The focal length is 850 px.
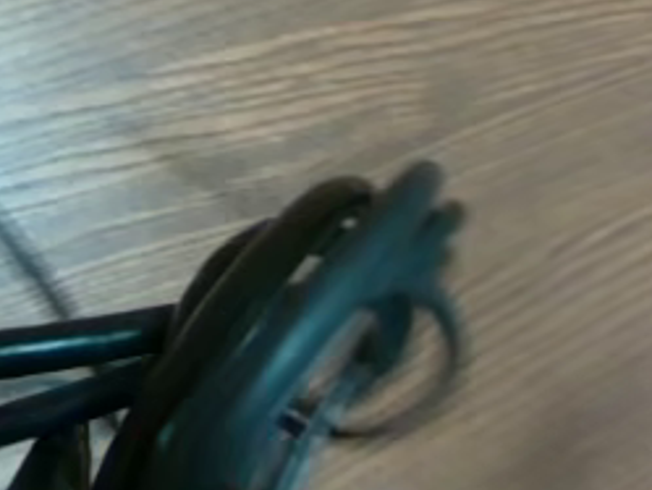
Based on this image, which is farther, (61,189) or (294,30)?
(294,30)

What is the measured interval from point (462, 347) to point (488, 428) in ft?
0.16

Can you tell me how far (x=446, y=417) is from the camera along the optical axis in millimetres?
517

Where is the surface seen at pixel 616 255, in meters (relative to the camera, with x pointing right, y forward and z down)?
(0.177, 0.587, 0.004)

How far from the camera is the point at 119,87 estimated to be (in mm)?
420

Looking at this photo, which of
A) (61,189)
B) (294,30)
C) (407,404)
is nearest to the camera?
(61,189)

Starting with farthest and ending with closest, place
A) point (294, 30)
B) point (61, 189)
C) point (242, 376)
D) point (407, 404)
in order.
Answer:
point (407, 404)
point (294, 30)
point (61, 189)
point (242, 376)

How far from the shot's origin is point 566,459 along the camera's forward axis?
1.842ft

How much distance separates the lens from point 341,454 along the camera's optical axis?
1.584 ft

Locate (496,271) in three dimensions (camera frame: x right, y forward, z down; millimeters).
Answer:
(97, 539, 14)

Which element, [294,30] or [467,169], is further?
[467,169]

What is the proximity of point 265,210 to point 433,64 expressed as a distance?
0.468 feet

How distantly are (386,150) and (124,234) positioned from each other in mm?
164

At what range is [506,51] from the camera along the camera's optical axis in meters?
0.55

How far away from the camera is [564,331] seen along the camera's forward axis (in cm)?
56.3

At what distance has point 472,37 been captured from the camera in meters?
0.54

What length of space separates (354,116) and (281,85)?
49 millimetres

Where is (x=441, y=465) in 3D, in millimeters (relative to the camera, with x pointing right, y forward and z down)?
(61, 515, 122)

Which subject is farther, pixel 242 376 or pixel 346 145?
pixel 346 145

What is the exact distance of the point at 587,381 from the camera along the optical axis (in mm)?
571

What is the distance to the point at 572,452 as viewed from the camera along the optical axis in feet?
1.85

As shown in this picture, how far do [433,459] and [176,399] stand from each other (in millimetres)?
453

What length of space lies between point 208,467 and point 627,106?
0.57m
